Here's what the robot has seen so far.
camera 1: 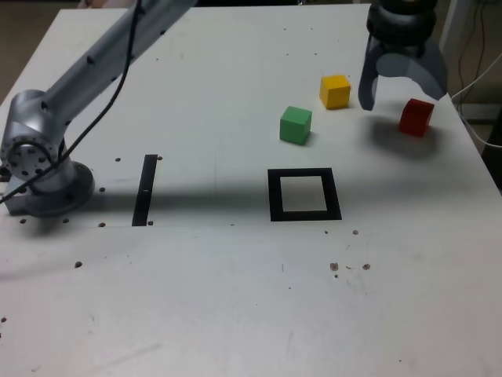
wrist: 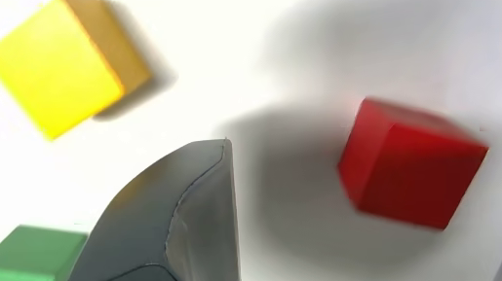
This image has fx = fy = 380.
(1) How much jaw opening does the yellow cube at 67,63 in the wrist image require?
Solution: 0.05 m
